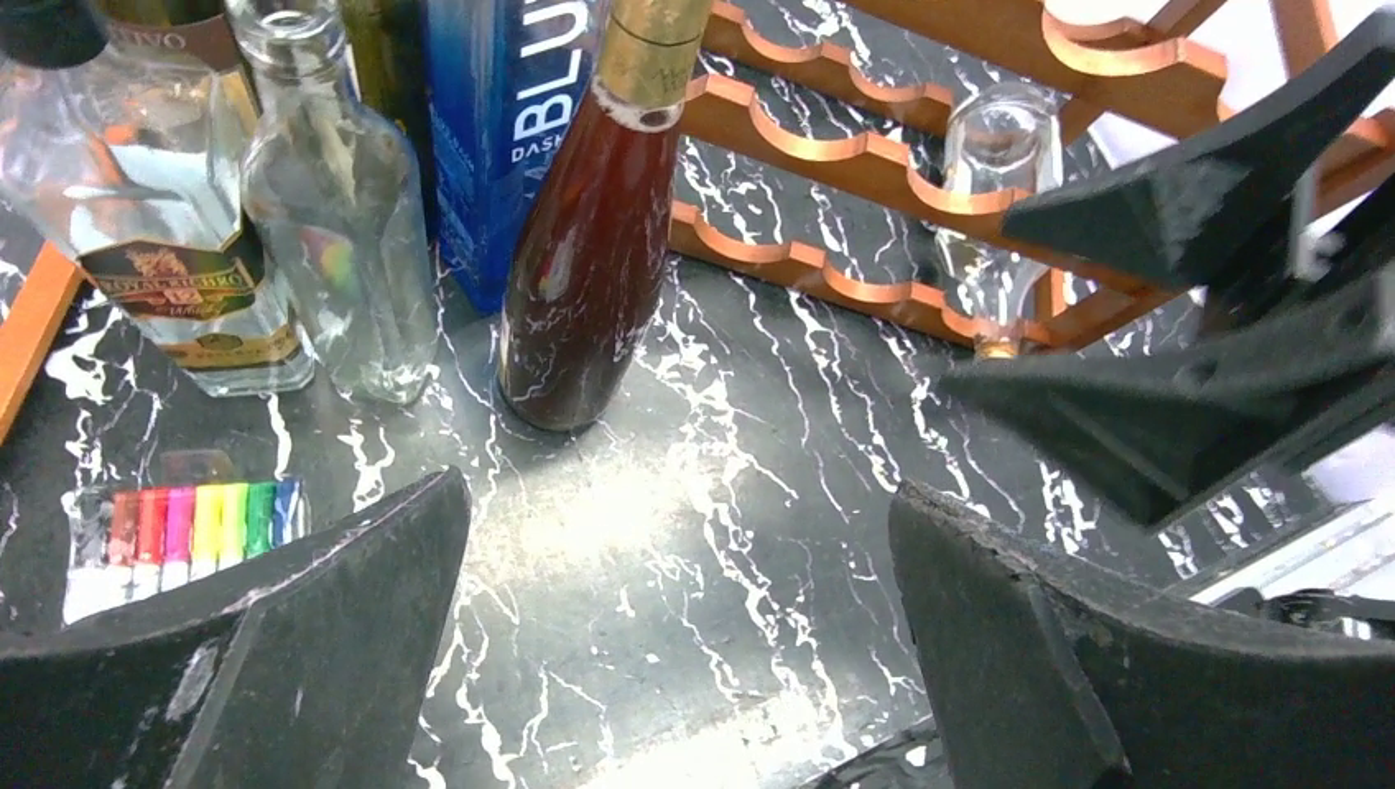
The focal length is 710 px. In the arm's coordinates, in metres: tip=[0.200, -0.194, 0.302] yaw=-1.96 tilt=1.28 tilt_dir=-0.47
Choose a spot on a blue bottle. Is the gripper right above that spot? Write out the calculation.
Blue bottle: pixel (510, 48)
Spot straight below the gripper: (542, 618)
Gap right in the image ~ -0.048 m
Gap up in the image ~ 0.189 m
Image right, in the arm's axes = (cos(yaw), sin(yaw)) = (cos(-1.96), sin(-1.96)) = (-0.379, -0.925)
Image up, in the arm's axes = (-sin(yaw), cos(yaw)) = (0.925, -0.379)
Move = gap right * image right + gap up * image up = -0.048 * (-0.379, -0.925) + 0.189 * (0.925, -0.379) = (0.193, -0.027) m
New position = tip + move = (0.200, -0.194) + (0.193, -0.027) = (0.393, -0.221) m
Distance to move = sqrt(0.193**2 + (-0.027)**2) = 0.195 m
Lined up (within 0.02 m)? 0.195 >= 0.02, so no
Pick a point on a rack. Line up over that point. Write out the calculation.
Rack: pixel (1130, 69)
Spot straight below the gripper: (542, 618)
Gap right in the image ~ 0.224 m
Gap up in the image ~ 0.225 m
Image right, in the arm's axes = (cos(yaw), sin(yaw)) = (cos(-1.96), sin(-1.96)) = (-0.379, -0.925)
Image up, in the arm's axes = (-sin(yaw), cos(yaw)) = (0.925, -0.379)
Move = gap right * image right + gap up * image up = 0.224 * (-0.379, -0.925) + 0.225 * (0.925, -0.379) = (0.123, -0.292) m
New position = tip + move = (0.200, -0.194) + (0.123, -0.292) = (0.323, -0.486) m
Distance to move = sqrt(0.123**2 + (-0.292)**2) = 0.317 m
Lined up to begin with (within 0.02 m)? 0.317 >= 0.02, so no
